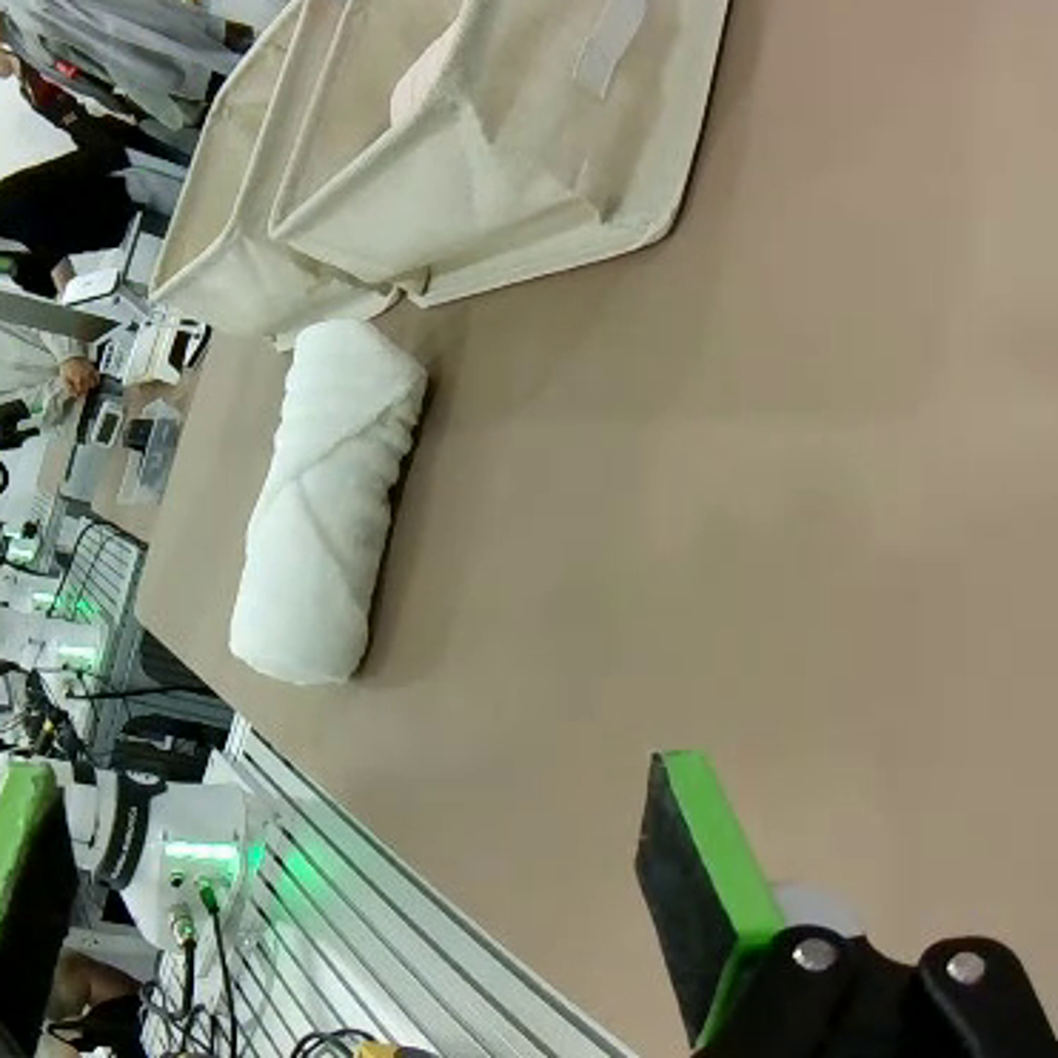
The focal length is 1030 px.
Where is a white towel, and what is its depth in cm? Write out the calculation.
Position in the image: (332, 509)
Edges: (284, 681), (369, 323)
Size in pixels = √((369 − 284)² + (681 − 323)²) = 368 px
True size ≈ 21.6 cm
Distance = focal length × true size ÷ size in pixels = 1030 × 21.6 ÷ 368 = 60.5 cm
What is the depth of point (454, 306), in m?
0.643
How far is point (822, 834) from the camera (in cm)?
29.3
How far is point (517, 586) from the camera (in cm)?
49.3
